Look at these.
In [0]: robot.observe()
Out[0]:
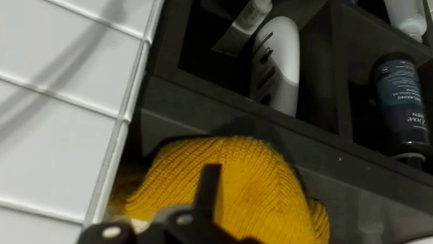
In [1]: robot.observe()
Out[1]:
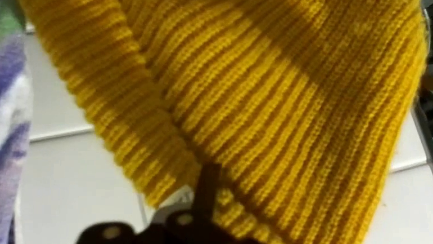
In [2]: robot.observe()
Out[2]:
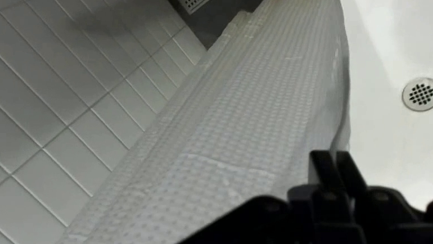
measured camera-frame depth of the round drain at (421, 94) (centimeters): 122.8
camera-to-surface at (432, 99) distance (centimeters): 122.8
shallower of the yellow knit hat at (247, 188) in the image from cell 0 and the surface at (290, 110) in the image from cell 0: yellow knit hat at (247, 188) in the image from cell 0
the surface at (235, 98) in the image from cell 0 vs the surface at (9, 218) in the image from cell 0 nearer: surface at (9, 218) in the image from cell 0
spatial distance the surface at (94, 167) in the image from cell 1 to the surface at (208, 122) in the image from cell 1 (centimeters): 12.3
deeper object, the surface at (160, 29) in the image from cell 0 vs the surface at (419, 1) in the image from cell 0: surface at (419, 1) in the image from cell 0
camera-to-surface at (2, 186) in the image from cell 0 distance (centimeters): 23.3
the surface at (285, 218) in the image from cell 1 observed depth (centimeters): 16.4
